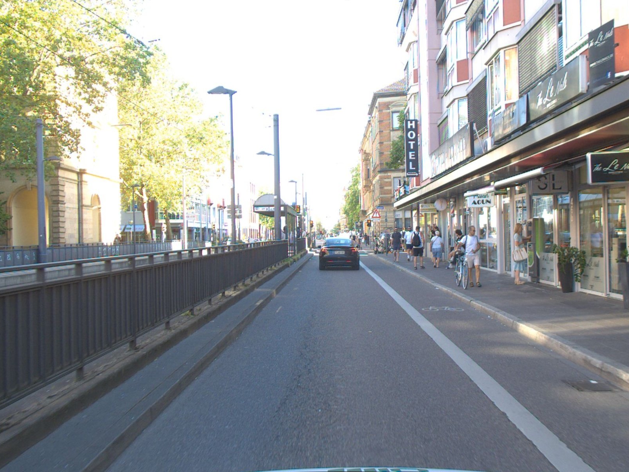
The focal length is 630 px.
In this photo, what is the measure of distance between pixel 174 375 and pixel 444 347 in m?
3.90

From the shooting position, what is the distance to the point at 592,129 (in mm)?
11136

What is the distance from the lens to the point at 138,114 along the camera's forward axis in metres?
69.1

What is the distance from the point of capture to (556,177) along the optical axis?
14.3 metres

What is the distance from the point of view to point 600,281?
43.6 ft

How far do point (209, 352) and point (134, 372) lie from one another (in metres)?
1.62

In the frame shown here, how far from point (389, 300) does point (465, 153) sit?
8.17 m

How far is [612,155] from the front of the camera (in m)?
11.0

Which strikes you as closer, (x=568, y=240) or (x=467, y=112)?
(x=568, y=240)

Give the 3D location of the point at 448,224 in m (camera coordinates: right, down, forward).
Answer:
(6.60, -0.52, 31.03)

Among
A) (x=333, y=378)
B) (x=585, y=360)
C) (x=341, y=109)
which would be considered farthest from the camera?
(x=341, y=109)

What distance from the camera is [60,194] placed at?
146 ft

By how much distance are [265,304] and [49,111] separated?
30.5 metres

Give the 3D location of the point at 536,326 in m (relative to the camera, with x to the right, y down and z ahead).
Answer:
(3.47, 1.35, 9.78)

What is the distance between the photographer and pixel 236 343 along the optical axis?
920 cm

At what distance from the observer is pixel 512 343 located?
8996 millimetres

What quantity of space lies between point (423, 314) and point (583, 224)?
448 cm

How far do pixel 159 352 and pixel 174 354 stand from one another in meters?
0.46

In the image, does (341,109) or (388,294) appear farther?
(341,109)

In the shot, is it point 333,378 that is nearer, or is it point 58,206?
point 333,378

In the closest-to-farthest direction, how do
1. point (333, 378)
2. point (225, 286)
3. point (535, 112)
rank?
point (333, 378) < point (225, 286) < point (535, 112)

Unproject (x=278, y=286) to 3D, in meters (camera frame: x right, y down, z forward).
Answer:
(-1.00, 1.33, 17.53)

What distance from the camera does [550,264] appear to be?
53.7 feet
